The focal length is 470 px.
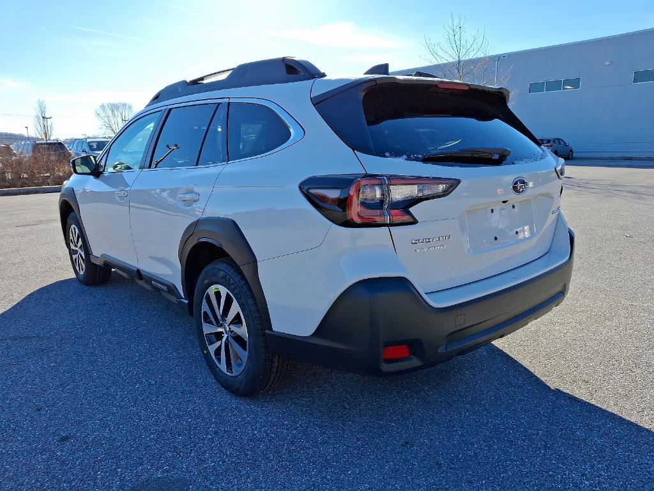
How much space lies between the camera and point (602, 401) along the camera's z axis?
8.67 ft

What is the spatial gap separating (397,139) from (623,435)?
72.2 inches

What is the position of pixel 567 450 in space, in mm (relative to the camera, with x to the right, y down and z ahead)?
(1143, 973, 2248)

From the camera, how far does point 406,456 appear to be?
2260mm

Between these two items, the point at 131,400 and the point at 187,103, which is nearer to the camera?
the point at 131,400

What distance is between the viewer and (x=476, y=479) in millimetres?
2092

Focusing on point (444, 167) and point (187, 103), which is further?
point (187, 103)

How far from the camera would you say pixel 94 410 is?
273 cm

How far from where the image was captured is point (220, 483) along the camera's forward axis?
213cm

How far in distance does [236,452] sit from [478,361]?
1.71 metres

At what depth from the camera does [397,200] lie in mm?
2064

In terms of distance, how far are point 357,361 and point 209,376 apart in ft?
4.38

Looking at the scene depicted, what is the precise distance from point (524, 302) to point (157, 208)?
7.99 feet

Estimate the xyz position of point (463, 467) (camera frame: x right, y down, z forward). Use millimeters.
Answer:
(626, 1016, 2172)

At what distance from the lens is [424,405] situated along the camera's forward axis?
2688mm

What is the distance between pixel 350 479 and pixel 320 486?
139 millimetres

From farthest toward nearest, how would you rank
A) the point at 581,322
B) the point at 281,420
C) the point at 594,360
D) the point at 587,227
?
1. the point at 587,227
2. the point at 581,322
3. the point at 594,360
4. the point at 281,420

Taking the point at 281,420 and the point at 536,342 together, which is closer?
the point at 281,420

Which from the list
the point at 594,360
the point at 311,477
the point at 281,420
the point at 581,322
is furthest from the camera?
the point at 581,322

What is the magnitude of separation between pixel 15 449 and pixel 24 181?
18206mm

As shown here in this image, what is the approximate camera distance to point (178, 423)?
258 cm

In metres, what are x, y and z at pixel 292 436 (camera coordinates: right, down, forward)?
(-0.18, 0.99, 2.44)

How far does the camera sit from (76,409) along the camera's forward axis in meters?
2.74
